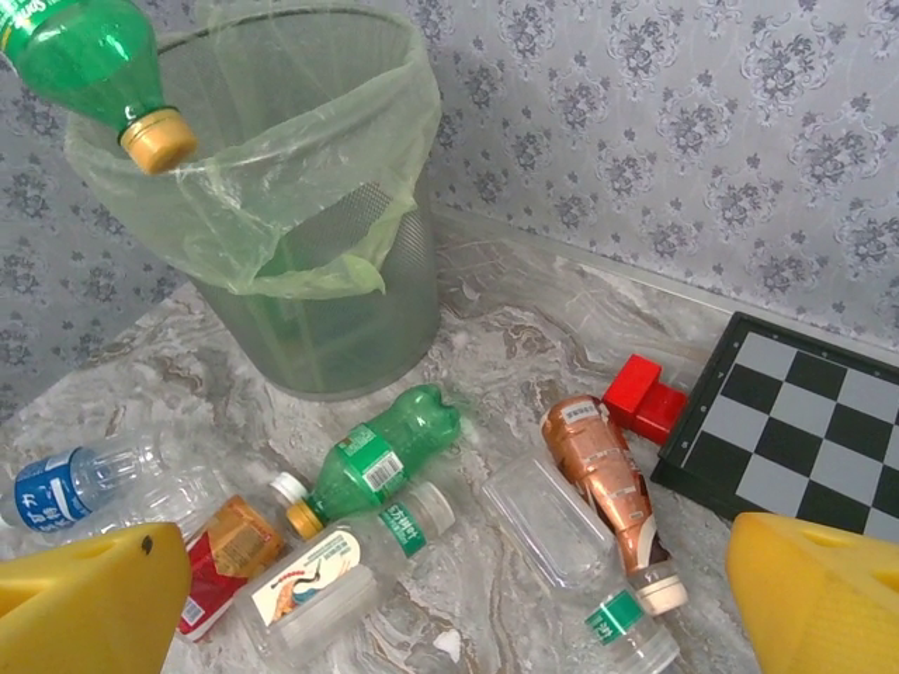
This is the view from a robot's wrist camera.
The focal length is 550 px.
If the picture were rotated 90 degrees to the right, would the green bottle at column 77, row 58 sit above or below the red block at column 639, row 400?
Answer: above
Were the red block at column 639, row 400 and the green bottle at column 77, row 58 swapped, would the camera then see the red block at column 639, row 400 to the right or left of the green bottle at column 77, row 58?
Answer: left
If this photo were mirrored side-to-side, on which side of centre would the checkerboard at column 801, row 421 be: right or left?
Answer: left
